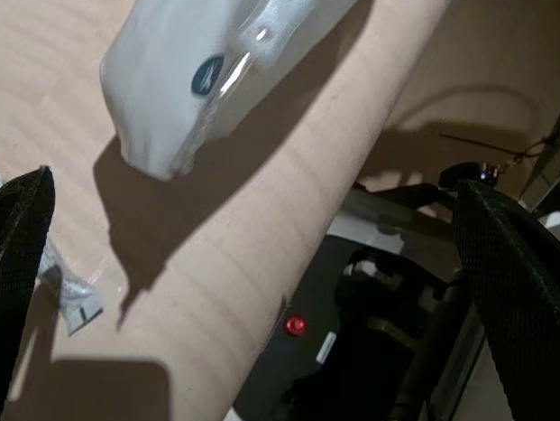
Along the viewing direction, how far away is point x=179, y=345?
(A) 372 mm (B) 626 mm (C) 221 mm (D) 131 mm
(C)
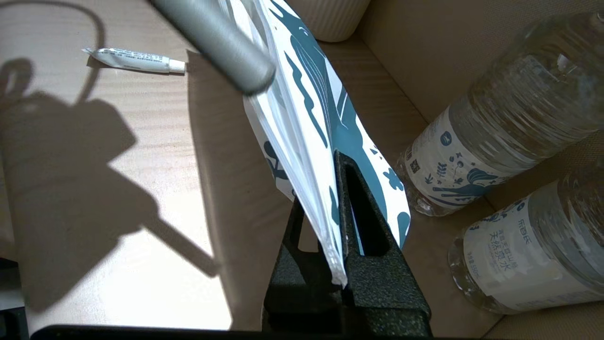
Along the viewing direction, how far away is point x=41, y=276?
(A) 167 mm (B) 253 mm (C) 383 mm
(A)
